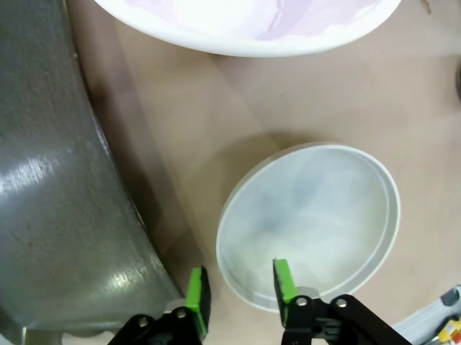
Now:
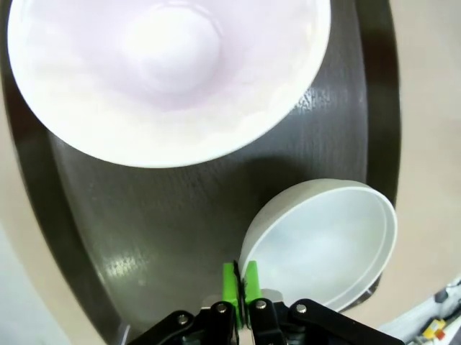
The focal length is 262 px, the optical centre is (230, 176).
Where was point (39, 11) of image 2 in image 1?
out of view
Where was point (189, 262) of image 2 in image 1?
[15, 277]
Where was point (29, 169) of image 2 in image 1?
out of view
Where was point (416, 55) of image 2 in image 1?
out of view
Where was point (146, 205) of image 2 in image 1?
out of view
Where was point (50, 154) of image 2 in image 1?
out of view
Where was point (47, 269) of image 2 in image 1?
out of view
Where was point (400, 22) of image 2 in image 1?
out of view
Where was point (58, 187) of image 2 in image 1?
out of view
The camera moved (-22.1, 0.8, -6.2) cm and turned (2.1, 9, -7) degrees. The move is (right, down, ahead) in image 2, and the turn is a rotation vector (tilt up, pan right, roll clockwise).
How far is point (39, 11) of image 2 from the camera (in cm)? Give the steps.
Match in image 1: out of view, so can't triangulate
Depth ~ 5.3 cm
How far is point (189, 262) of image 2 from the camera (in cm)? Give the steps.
Match in image 1: (15, 277)
Lens distortion: too large to triangulate
Depth ~ 20.6 cm
